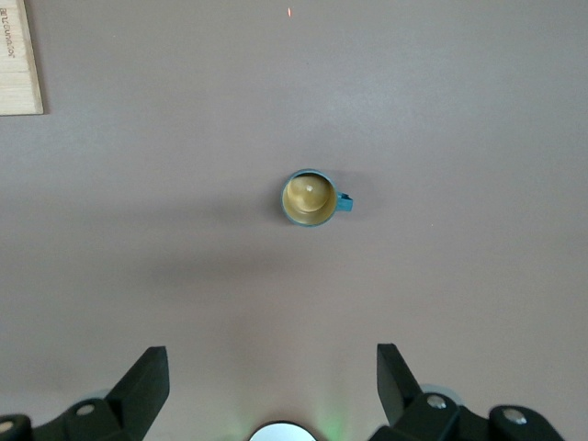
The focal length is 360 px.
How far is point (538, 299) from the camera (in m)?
0.633
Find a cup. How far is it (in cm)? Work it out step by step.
Position in the image: (310, 197)
Edge pixels: (301, 170), (325, 222)
Apparent size = √((325 - 301)² + (222 - 170)²) = 57 px
True size ≈ 9.6 cm
Distance = focal length × true size / apparent size = 360 × 9.6 / 57 = 60.6 cm
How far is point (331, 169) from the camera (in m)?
0.599
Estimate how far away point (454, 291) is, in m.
0.636
